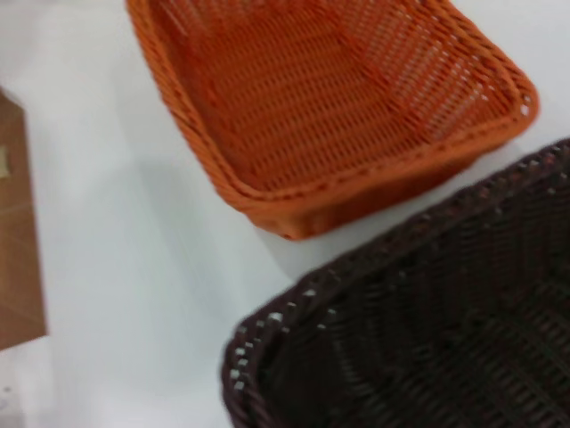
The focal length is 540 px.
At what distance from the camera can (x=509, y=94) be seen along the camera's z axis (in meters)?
0.322

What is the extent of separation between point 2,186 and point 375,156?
3.983ft

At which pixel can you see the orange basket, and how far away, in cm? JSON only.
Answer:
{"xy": [329, 98], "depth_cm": 42.6}

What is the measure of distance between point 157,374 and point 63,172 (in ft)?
0.594

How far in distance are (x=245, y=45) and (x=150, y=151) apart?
0.125 meters

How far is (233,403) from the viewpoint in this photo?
0.219 m

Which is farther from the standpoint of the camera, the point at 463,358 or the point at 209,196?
the point at 209,196

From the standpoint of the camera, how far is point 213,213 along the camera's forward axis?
0.386 metres

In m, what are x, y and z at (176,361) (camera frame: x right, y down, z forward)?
(-0.069, 0.088, 0.327)

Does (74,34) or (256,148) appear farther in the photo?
(74,34)

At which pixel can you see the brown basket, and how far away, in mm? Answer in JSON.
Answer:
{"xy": [427, 330], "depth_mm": 307}

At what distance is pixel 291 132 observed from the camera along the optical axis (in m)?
0.407

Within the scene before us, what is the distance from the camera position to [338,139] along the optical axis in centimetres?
40.0

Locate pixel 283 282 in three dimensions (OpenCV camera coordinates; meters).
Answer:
(-0.005, 0.044, 0.354)

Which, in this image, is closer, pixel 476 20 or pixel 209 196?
pixel 209 196

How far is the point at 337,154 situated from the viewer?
391 millimetres

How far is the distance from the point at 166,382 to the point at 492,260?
7.87 inches

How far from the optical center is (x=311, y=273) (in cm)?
25.5

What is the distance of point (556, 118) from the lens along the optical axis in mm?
427
